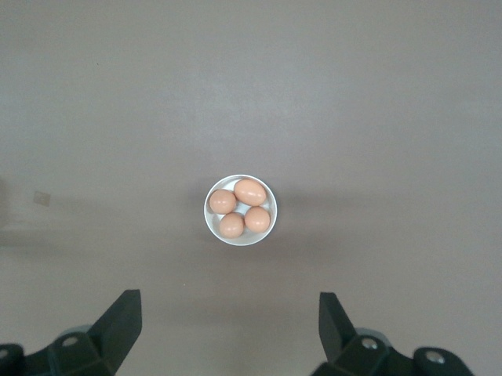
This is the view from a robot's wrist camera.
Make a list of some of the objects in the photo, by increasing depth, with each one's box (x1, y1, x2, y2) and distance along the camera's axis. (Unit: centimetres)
brown egg: [209, 190, 236, 214], 49.2 cm
brown egg: [234, 179, 267, 206], 49.6 cm
brown egg: [220, 212, 244, 239], 49.6 cm
brown egg: [245, 207, 271, 233], 49.7 cm
white bowl: [204, 175, 278, 246], 51.1 cm

